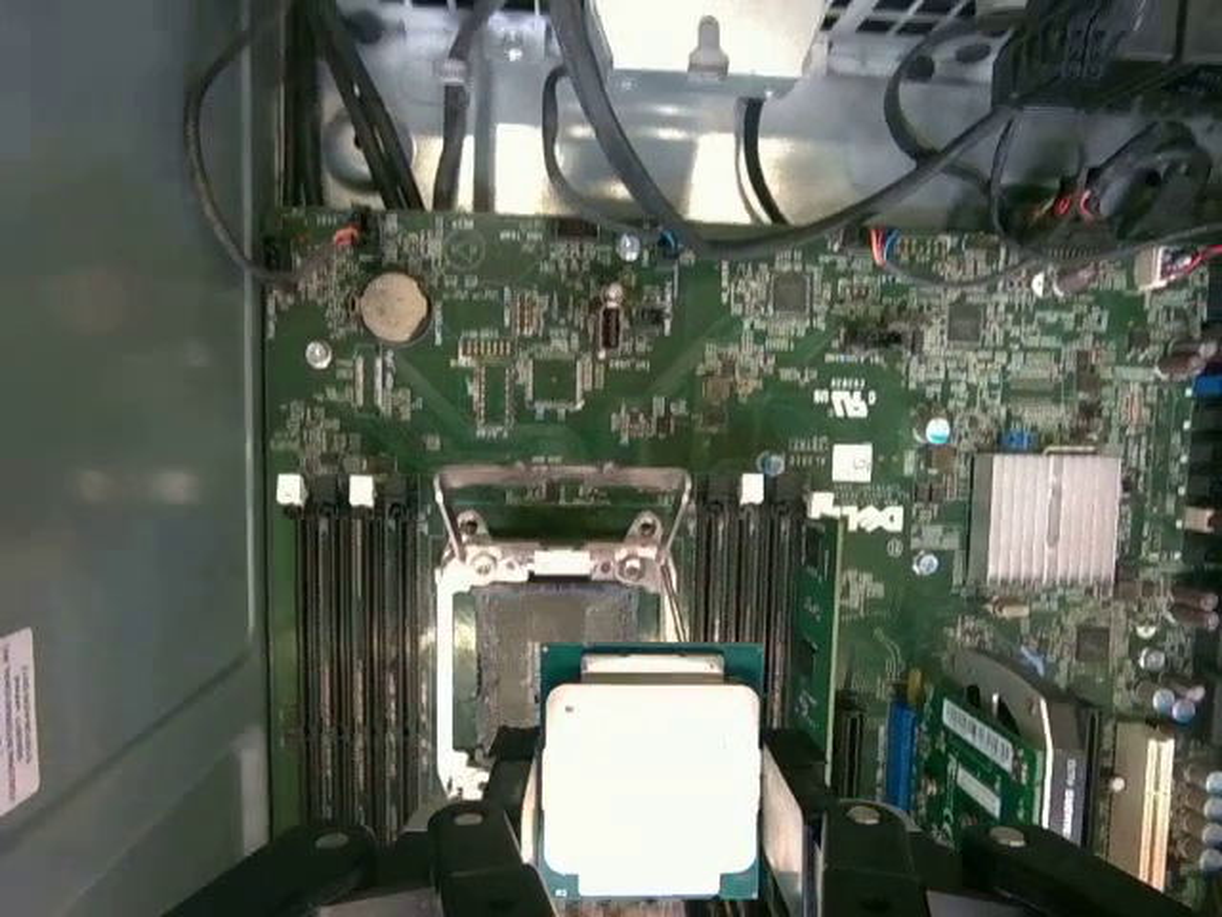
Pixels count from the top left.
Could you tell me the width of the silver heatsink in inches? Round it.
2 inches

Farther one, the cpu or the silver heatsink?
the silver heatsink

